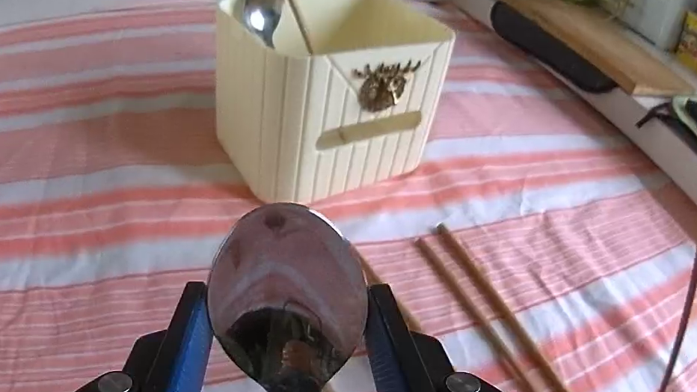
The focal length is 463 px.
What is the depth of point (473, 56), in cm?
61.4
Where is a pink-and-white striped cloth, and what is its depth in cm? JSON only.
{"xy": [29, 163], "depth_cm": 35.5}
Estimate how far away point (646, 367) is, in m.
0.25
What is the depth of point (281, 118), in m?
0.30
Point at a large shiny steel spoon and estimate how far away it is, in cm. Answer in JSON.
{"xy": [287, 290], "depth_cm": 10.9}
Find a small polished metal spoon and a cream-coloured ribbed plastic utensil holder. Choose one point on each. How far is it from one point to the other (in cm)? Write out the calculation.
Small polished metal spoon: at (261, 12), depth ≈ 35.8 cm
Cream-coloured ribbed plastic utensil holder: at (335, 103), depth ≈ 30.2 cm
Difference in the image plane ≈ 10.0 cm
Depth difference = 35.8 - 30.2 = 5.6 cm
Total distance = √(difference in the image plane² + depth difference²) = √(10.0² + 5.6²) = 11.5 cm
